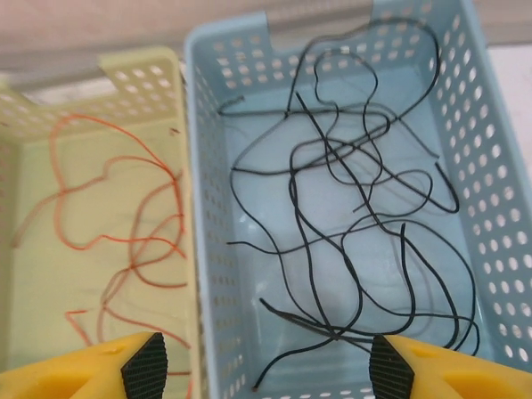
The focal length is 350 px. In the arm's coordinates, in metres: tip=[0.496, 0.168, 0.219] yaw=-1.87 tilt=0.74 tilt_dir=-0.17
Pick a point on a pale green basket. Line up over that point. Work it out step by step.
Pale green basket: at (33, 282)
Where the gripper would land: (297, 327)
Error right in the picture: about -0.243 m
Error up in the picture: about 0.037 m
Picture right, in the arm's axes = (cos(yaw), sin(yaw)) = (cos(-1.87), sin(-1.87)) = (-0.295, -0.956)
Picture up, in the arm's axes = (-sin(yaw), cos(yaw)) = (0.956, -0.295)
Move = error right * picture right + error up * picture up = -0.243 * (-0.295, -0.956) + 0.037 * (0.956, -0.295) = (0.107, 0.221) m
Target = tip + move = (0.496, 0.168) + (0.107, 0.221) = (0.603, 0.389) m
Length of the move = sqrt(0.107^2 + 0.221^2) = 0.246 m
Lined up before moving (within 0.02 m)? 0.246 >= 0.02, so no
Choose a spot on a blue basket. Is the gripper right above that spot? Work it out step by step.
Blue basket: at (313, 387)
Where the gripper would land: (297, 327)
Error right in the picture: about 0.011 m
Error up in the picture: about -0.046 m
Picture right, in the arm's axes = (cos(yaw), sin(yaw)) = (cos(-1.87), sin(-1.87)) = (-0.295, -0.956)
Picture up, in the arm's axes = (-sin(yaw), cos(yaw)) = (0.956, -0.295)
Move = error right * picture right + error up * picture up = 0.011 * (-0.295, -0.956) + (-0.046) * (0.956, -0.295) = (-0.047, 0.003) m
Target = tip + move = (0.496, 0.168) + (-0.047, 0.003) = (0.449, 0.171) m
Length of the move = sqrt((-0.047)^2 + 0.003^2) = 0.047 m
Lined up (within 0.02 m)? 0.047 >= 0.02, so no
